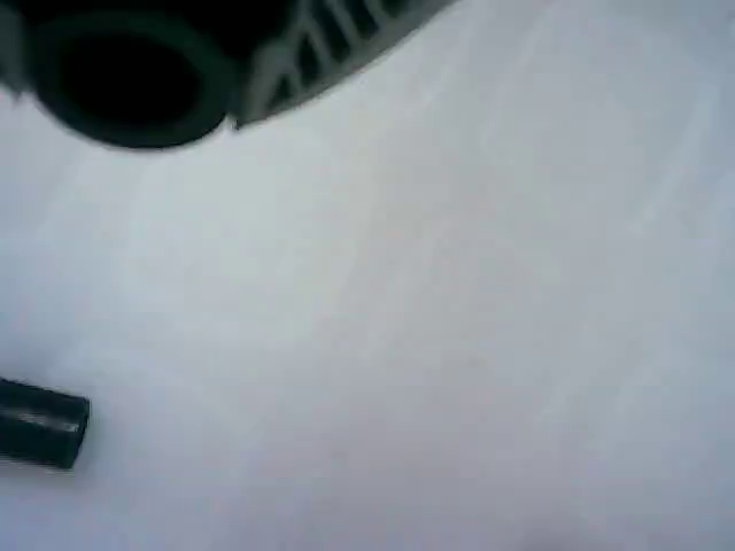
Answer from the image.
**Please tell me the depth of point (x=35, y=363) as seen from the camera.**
approx. 275 mm

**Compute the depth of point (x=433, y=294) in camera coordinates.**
approx. 293 mm

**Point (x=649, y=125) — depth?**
approx. 303 mm

